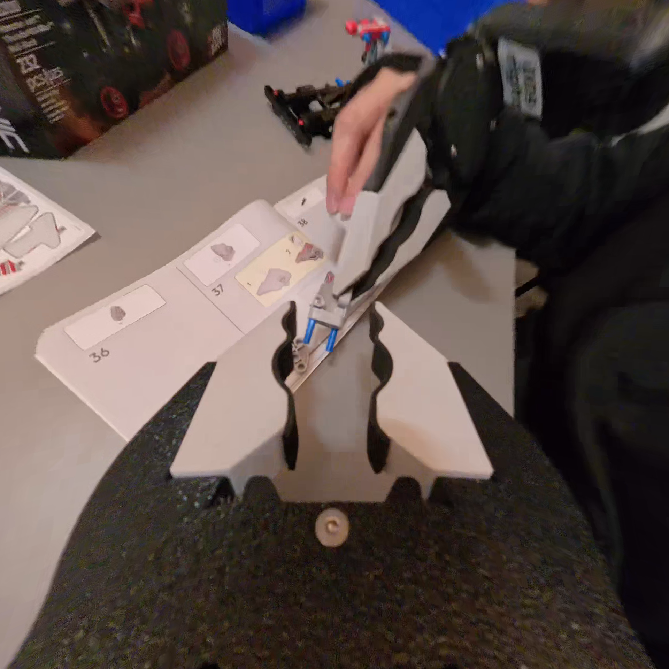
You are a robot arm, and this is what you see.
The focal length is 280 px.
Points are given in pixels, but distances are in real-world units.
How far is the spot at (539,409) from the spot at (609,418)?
About 5cm
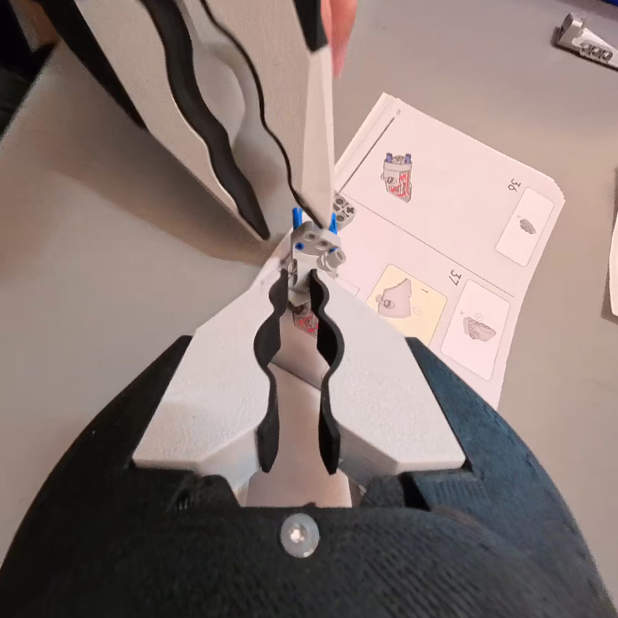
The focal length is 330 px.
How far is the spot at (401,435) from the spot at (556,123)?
About 27cm
